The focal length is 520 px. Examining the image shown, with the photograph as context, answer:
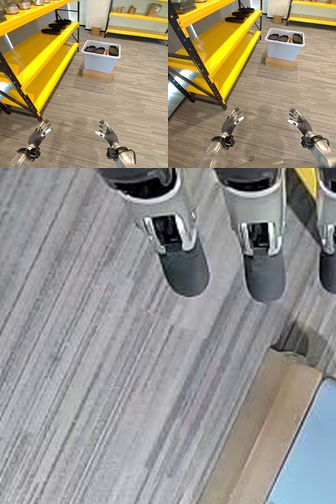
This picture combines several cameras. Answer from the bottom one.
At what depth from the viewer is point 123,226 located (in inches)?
29.58

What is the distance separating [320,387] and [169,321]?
1.207 ft

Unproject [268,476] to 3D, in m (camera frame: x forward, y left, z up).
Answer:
(1.022, -0.201, -0.287)

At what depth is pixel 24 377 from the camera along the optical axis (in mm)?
723

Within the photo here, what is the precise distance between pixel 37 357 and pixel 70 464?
7.42 inches

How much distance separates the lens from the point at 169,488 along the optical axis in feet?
3.254

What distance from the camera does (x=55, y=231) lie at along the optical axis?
0.690 metres

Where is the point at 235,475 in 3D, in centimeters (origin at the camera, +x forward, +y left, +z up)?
(106.1, -13.8, -29.1)

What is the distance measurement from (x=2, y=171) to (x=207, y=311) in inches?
15.53

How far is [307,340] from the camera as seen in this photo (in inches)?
46.92

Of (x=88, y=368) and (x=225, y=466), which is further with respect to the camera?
(x=225, y=466)

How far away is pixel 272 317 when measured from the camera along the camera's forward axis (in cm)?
106.1

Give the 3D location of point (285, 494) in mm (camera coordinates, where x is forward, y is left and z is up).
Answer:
(996, -230, -320)

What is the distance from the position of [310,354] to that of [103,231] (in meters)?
0.662

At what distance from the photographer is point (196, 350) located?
3.047 ft

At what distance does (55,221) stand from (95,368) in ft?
0.702

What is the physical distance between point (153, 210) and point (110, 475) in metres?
0.780

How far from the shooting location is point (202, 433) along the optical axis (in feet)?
3.331

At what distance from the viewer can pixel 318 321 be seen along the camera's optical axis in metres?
1.199

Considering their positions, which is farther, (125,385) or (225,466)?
(225,466)
